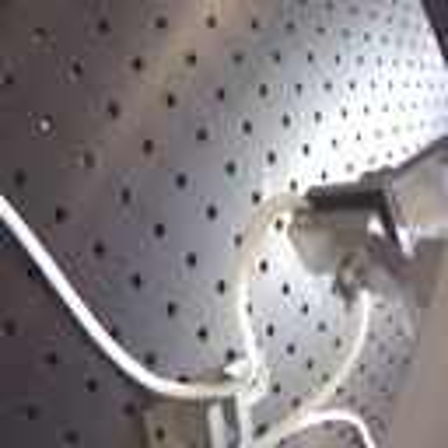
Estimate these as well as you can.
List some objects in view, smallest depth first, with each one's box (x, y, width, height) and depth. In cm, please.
1. gray metal bracket: [144, 350, 126, 98], 20.3 cm
2. white cable: [298, 410, 80, 38], 31.1 cm

